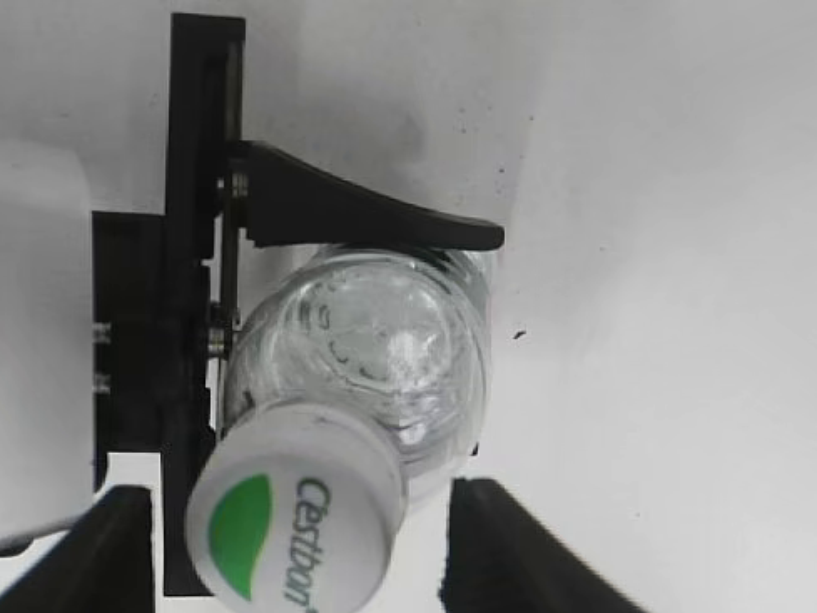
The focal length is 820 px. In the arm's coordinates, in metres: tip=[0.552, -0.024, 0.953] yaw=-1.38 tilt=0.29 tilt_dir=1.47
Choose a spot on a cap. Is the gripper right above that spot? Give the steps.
Cap: at (293, 538)
Going straight down, the gripper lands at: (302, 542)
Error right in the image ≈ -0.001 m
Error up in the image ≈ 0.001 m
Image right, in the arm's axes = (cos(yaw), sin(yaw)) = (cos(-1.38), sin(-1.38)) = (0.190, -0.982)
Image up, in the arm's axes = (-sin(yaw), cos(yaw)) = (0.982, 0.190)
Move = error right × image right + error up × image up = -0.001 × (0.190, -0.982) + 0.001 × (0.982, 0.190) = (0.001, 0.001) m
Target = tip + move = (0.552, -0.024) + (0.001, 0.001) = (0.553, -0.023) m
Distance to move = √(0.001² + 0.001²) = 0.001 m
Lined up (within 0.02 m)? 0.001 < 0.02, so yes
